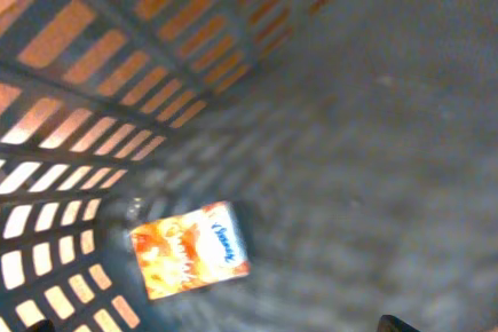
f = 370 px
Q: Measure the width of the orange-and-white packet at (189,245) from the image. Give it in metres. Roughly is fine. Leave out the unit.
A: 0.05
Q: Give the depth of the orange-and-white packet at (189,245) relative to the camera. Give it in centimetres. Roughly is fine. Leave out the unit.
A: 26
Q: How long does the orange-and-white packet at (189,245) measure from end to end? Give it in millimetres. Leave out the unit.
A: 77
